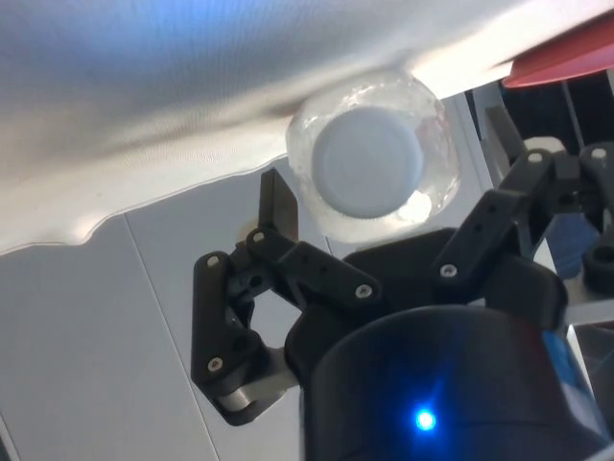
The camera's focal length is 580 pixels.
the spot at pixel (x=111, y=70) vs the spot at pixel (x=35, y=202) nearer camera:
The spot at pixel (x=111, y=70)
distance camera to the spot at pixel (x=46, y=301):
1.132 m
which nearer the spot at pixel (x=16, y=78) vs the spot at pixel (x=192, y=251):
The spot at pixel (x=16, y=78)
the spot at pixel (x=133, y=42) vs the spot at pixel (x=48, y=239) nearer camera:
The spot at pixel (x=133, y=42)
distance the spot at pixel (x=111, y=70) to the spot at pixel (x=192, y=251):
1.093 m
